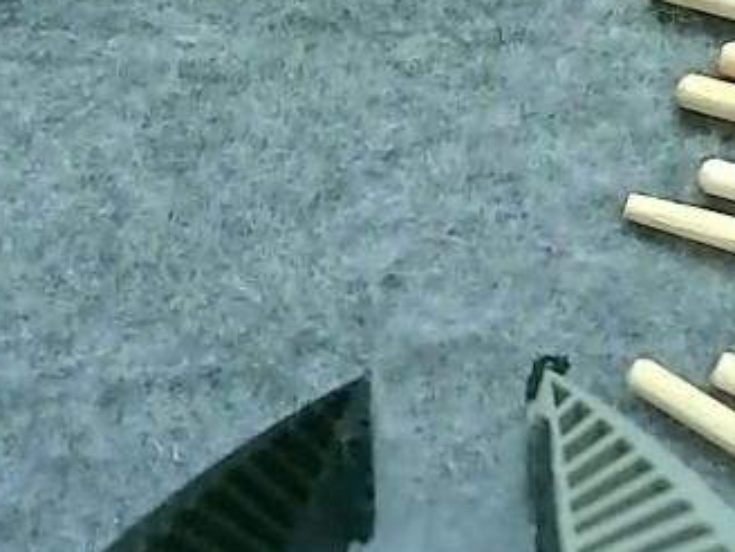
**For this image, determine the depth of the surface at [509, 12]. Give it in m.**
The surface at [509, 12] sits about 0.169 m away.

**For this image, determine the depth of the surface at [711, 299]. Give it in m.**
The surface at [711, 299] sits about 0.155 m away.

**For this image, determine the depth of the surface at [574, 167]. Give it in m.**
The surface at [574, 167] sits about 0.162 m away.

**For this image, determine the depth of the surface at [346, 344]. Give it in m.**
The surface at [346, 344] sits about 0.166 m away.

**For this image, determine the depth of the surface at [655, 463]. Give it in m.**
The surface at [655, 463] sits about 0.111 m away.

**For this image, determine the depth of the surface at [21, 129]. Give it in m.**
The surface at [21, 129] sits about 0.186 m away.

